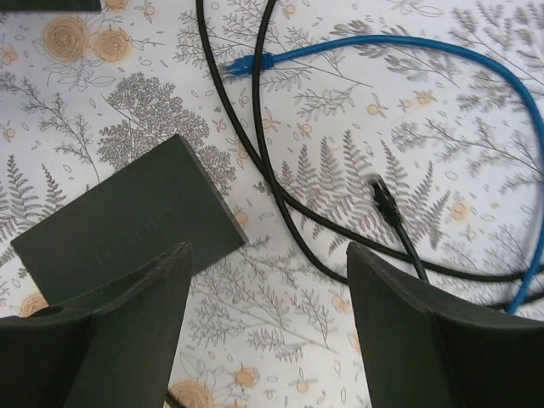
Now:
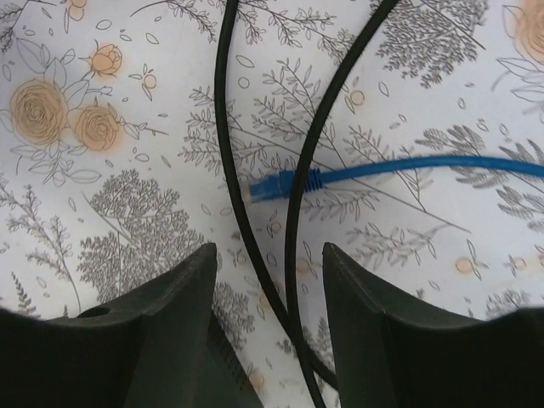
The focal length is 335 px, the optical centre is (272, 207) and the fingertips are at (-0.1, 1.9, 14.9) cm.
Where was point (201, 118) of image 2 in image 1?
[188, 31]
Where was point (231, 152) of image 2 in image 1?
[211, 50]
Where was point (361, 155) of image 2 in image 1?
[297, 44]
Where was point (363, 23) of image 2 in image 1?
out of view
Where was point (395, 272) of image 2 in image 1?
[329, 120]
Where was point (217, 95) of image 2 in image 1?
[198, 13]
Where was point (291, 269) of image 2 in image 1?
[259, 123]
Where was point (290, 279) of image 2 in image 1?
[260, 133]
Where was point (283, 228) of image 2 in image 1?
[250, 99]
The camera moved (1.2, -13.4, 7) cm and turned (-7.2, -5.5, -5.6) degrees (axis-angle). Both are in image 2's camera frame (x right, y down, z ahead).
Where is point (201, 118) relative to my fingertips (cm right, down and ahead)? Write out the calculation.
In image 1: (188, 31)
Lens distortion: small
With the camera's turn undone = (188, 31) rotated by (7.2, 5.5, 5.6) degrees = (237, -29)
Parallax in y = -29 - 118 = -147 px
Pixels from centre = -29 - 207 = -236 px
Depth = (focal length * move down - pixels from centre * move ahead) / parallax = (335 * (-13.4) - (-236) * 7) / (-147) = (-4489 - (-1652)) / (-147) = -2837 / (-147) = 19.3 cm
Right of the camera = (x - centre x) * depth / focal length = (201 - 272) * 19.3 / 335 = -4.1 cm
Down from the camera = (y - centre y) * depth / focal length = (118 - 207) * 19.3 / 335 = -5.1 cm
Offset = (right, down, depth) - fingertips = (-4.1, -5.1, 19.3) - (-0.1, 1.9, 14.9) = (-4.0, -7.0, 4.4) cm
Between the fingers? no
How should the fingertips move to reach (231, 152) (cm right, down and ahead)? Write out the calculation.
In image 1: (211, 50)
Lens distortion: small
With the camera's turn undone = (211, 50) rotated by (7.2, 5.5, 5.6) degrees = (259, -7)
Parallax in y = -7 - 152 = -159 px
Pixels from centre = -7 - 207 = -214 px
Depth = (focal length * move down - pixels from centre * move ahead) / parallax = (335 * (-13.4) - (-214) * 7) / (-159) = (-4489 - (-1498)) / (-159) = -2991 / (-159) = 18.8 cm
Right of the camera = (x - centre x) * depth / focal length = (231 - 272) * 18.8 / 335 = -2.3 cm
Down from the camera = (y - centre y) * depth / focal length = (152 - 207) * 18.8 / 335 = -3.1 cm
Offset = (right, down, depth) - fingertips = (-2.3, -3.1, 18.8) - (-0.1, 1.9, 14.9) = (-2.2, -5.0, 3.9) cm
Between the fingers? no
